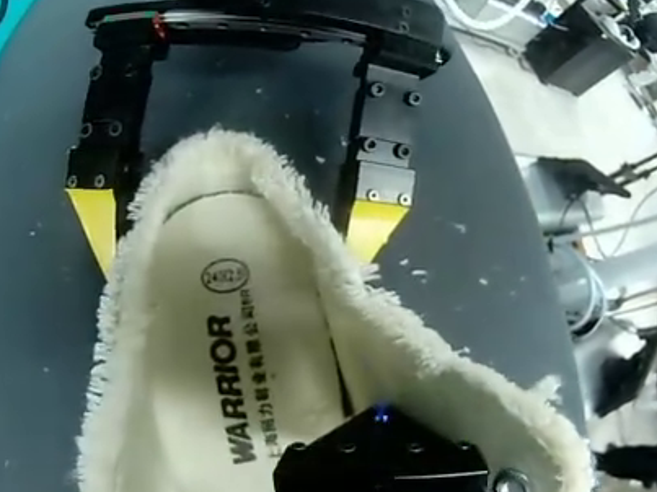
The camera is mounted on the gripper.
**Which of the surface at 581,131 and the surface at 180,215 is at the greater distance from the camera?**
surface at 581,131

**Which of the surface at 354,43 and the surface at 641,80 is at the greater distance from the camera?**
surface at 641,80

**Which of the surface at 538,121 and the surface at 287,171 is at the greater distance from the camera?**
surface at 538,121

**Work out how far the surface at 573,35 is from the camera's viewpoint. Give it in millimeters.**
1198

